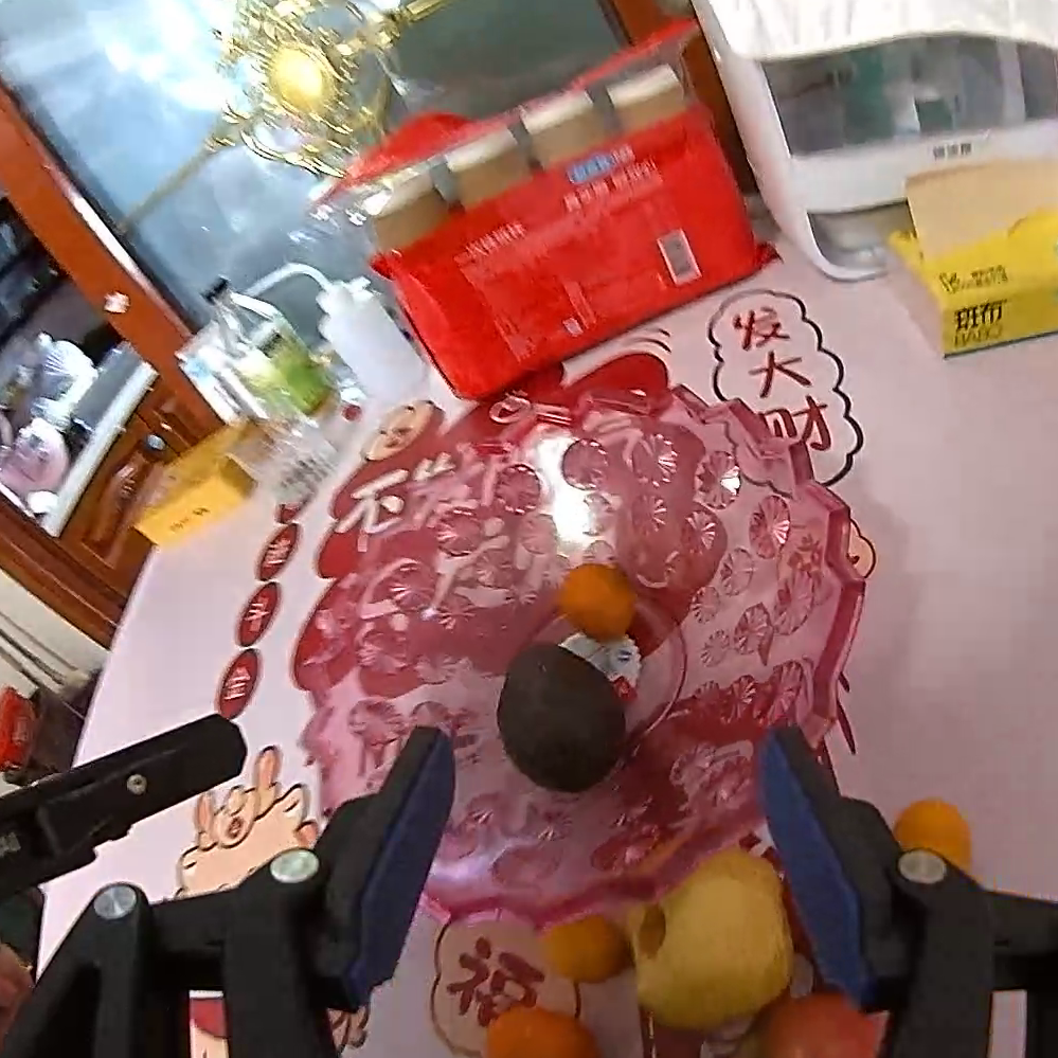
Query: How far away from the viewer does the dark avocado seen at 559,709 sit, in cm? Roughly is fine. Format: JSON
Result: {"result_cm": 27}
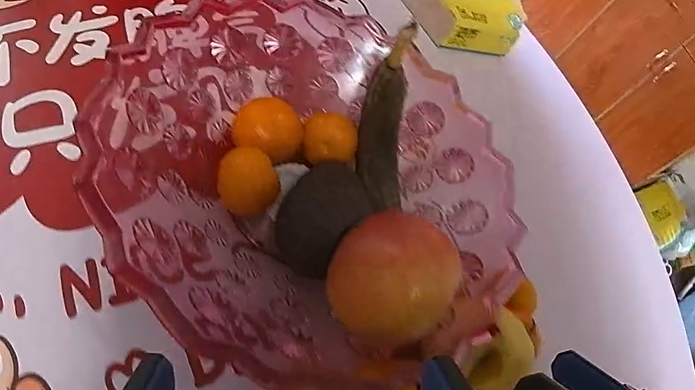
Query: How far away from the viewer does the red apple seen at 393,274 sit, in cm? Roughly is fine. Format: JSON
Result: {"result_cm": 18}
